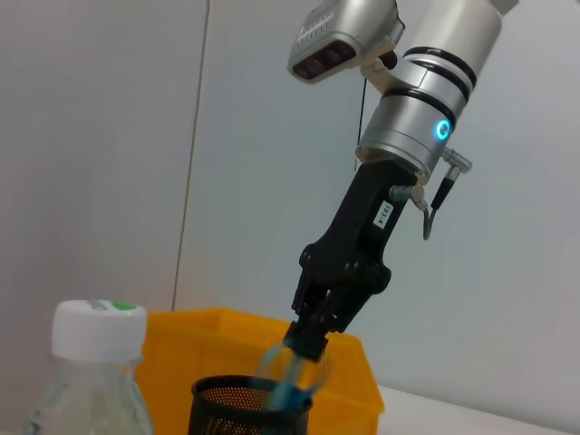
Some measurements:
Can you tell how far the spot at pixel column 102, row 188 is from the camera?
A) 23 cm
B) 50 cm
B) 50 cm
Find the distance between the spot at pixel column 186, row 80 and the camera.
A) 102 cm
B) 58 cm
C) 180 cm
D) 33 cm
B) 58 cm
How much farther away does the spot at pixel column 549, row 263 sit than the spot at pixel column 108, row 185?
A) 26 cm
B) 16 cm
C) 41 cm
A) 26 cm
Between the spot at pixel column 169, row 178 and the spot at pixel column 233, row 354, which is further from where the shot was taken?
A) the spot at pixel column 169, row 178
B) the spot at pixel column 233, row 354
A) the spot at pixel column 169, row 178
